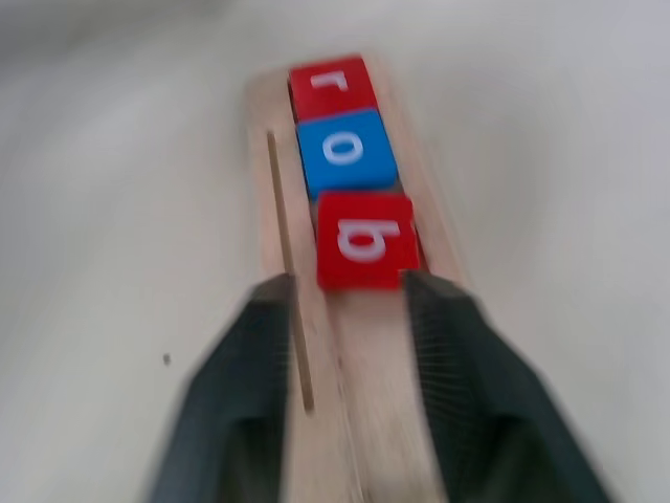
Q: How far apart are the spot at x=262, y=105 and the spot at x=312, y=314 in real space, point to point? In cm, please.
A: 8.4 cm.
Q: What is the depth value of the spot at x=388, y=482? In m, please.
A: 0.097 m.
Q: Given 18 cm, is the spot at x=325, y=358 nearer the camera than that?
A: Yes.
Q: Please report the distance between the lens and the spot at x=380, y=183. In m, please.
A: 0.130 m.
